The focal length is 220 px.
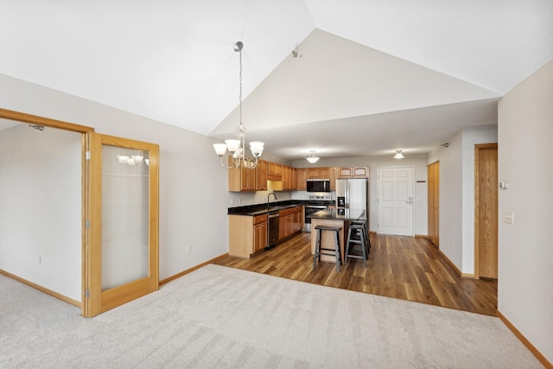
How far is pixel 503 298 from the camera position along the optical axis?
2.41 meters

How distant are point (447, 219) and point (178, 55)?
5252 mm

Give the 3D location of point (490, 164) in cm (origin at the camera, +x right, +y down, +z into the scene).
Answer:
(342, -32, 356)

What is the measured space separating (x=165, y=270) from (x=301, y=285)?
6.76ft

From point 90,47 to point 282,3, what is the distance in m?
2.00

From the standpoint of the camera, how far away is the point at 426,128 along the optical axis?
3.55 metres

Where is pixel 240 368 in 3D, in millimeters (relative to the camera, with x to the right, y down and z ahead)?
(-283, 1452, 1755)

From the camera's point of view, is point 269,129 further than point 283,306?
Yes

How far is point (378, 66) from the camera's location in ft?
9.00

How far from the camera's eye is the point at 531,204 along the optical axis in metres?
1.97

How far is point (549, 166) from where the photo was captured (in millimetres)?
1771

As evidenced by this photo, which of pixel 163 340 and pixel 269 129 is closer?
pixel 163 340

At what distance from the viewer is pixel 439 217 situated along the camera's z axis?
482 centimetres

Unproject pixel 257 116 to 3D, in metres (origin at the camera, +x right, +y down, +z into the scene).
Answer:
(-0.30, -1.09, 3.54)

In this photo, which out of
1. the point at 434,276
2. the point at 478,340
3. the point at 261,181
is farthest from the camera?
the point at 261,181

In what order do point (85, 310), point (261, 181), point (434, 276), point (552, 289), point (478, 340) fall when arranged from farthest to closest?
point (261, 181) > point (434, 276) > point (85, 310) > point (478, 340) > point (552, 289)

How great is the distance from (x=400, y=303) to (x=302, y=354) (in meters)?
1.52

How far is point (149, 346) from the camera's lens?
6.56ft

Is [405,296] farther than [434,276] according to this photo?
No

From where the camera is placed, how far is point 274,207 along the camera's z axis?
20.4ft

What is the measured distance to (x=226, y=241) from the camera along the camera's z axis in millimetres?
4688

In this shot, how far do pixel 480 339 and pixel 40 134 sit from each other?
5.78 m

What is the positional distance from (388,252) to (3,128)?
291 inches
